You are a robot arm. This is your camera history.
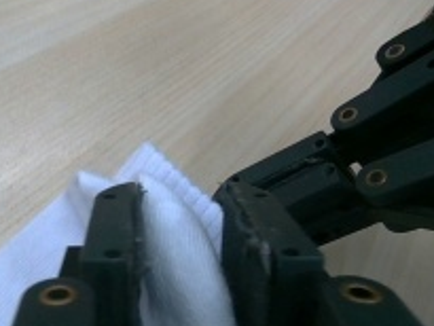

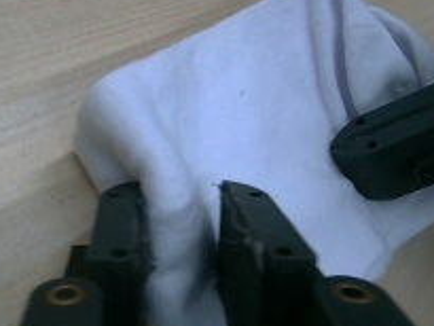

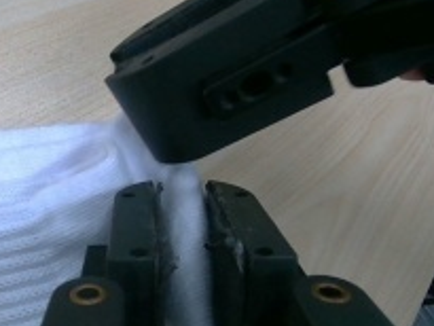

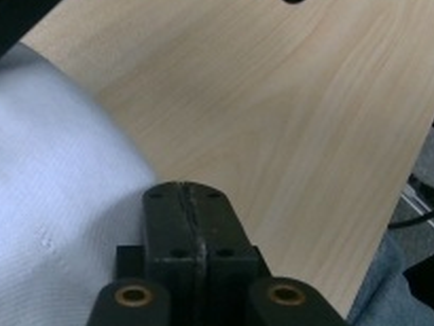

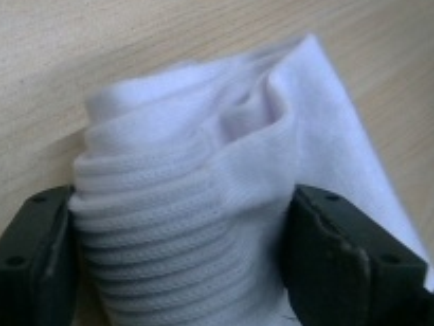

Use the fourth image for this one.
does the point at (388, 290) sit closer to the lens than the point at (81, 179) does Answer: Nope
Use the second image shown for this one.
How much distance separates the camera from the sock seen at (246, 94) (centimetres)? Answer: I'd estimate 12.3 cm.
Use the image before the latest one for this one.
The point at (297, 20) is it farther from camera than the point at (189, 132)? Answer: Yep
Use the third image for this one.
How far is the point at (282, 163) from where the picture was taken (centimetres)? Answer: I'd say 20.8 cm.
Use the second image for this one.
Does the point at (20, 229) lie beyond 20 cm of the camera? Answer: Nope
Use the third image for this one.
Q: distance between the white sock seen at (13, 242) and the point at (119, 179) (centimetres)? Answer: Approximately 2.8 cm.
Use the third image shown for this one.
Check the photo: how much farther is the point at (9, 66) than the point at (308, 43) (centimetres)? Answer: It's 5.6 cm deeper.
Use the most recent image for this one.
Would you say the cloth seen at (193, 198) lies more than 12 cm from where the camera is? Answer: Nope
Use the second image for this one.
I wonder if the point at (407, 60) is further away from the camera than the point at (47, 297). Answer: Yep
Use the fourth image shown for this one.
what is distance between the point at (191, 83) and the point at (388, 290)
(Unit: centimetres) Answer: Roughly 15.2 cm in a straight line.
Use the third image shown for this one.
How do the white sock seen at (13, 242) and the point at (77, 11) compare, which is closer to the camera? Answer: The white sock seen at (13, 242), it seems.
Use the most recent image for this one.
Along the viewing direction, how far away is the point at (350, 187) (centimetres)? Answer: It's roughly 12.4 cm from the lens.
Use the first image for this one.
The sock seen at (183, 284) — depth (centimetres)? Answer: I'd estimate 8.3 cm.
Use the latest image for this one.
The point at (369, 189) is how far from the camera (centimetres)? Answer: Around 12.5 cm.
